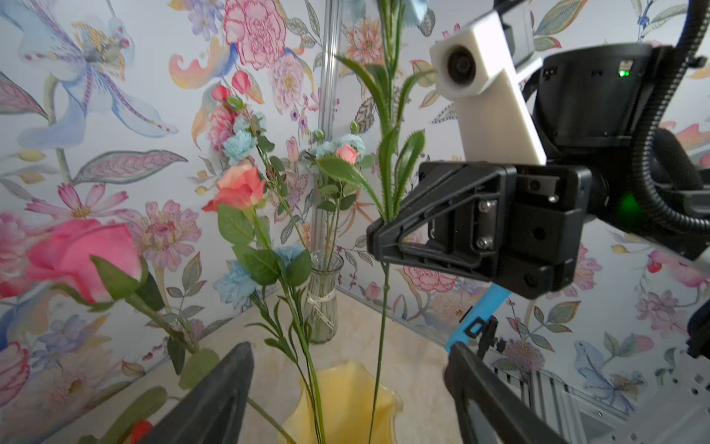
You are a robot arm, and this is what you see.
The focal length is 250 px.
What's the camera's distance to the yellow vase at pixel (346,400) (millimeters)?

It's about 345 mm away.

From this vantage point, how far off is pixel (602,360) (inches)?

Close to 23.1 in.

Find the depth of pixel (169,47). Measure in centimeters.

43.1 cm or so.

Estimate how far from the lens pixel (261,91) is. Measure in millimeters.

Its depth is about 607 mm.

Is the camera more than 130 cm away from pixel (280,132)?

no

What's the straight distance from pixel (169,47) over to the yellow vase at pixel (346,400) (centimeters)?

roughly 60.5 cm

